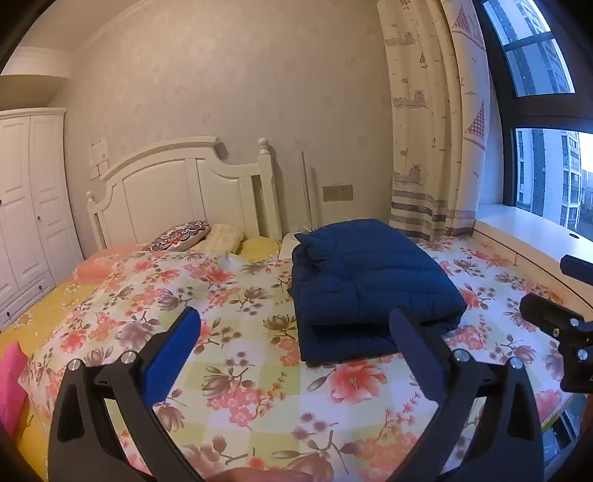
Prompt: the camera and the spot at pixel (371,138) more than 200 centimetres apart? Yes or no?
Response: no

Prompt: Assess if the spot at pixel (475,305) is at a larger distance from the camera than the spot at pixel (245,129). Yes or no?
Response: no

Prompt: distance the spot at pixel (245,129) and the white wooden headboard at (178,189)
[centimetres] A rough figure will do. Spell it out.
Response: fifty-four centimetres

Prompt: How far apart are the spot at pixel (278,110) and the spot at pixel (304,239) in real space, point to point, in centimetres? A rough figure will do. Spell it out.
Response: one hundred one centimetres

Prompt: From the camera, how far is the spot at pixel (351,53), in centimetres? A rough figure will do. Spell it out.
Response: ninety-six centimetres

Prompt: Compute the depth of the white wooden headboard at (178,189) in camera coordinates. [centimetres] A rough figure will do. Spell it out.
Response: one hundred twenty-three centimetres

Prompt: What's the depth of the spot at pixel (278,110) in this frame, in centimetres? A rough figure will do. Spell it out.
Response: one hundred twelve centimetres

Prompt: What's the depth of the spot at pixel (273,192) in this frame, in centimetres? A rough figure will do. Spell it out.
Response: one hundred twenty-two centimetres

